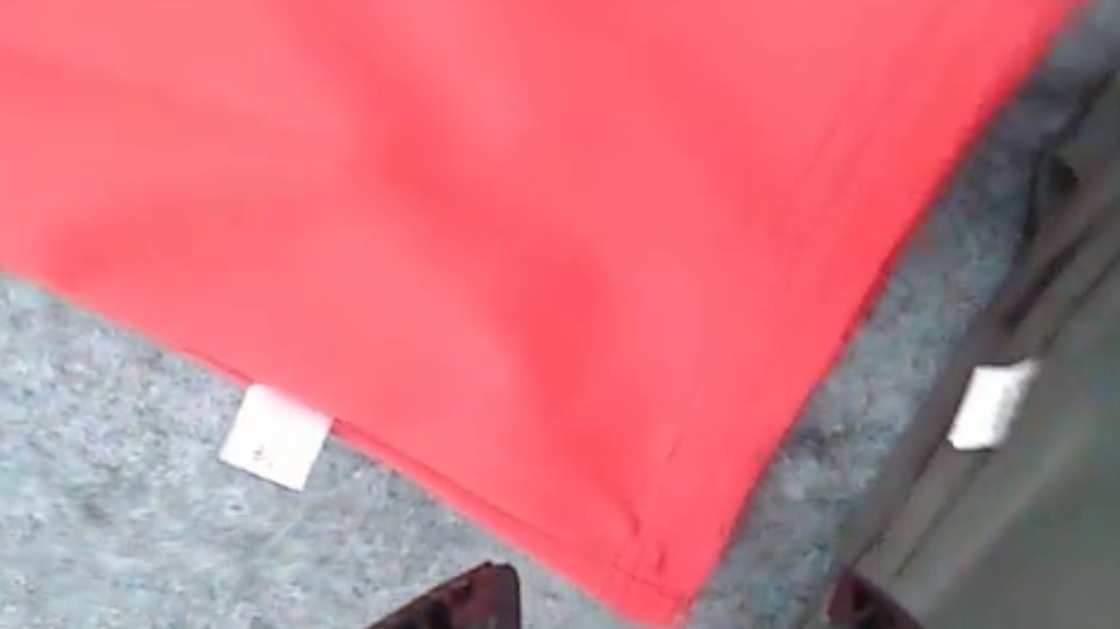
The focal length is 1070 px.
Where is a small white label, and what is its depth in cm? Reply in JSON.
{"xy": [275, 439], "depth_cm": 21.0}
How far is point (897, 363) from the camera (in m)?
0.207
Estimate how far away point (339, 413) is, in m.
0.208
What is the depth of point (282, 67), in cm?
18.4
